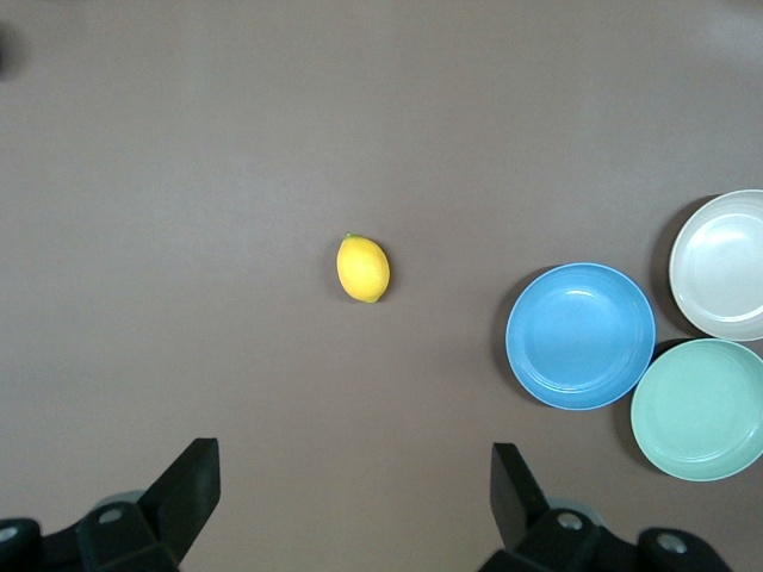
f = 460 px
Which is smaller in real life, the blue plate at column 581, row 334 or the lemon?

The lemon

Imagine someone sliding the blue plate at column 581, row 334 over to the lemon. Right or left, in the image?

Left

